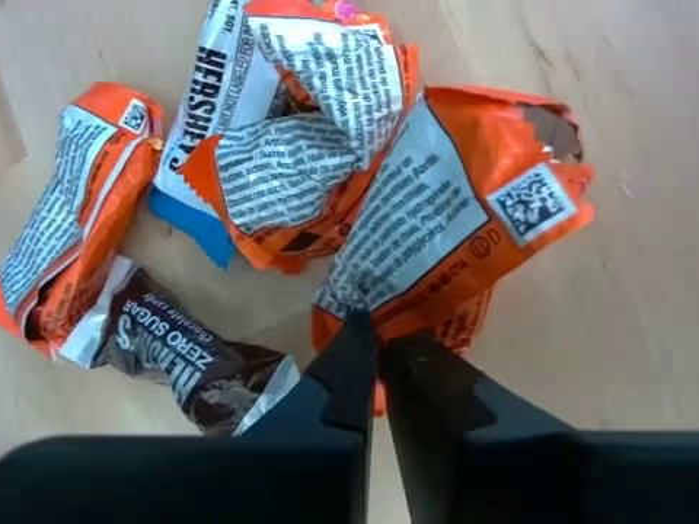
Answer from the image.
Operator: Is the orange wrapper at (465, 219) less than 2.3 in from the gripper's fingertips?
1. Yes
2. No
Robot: 1.
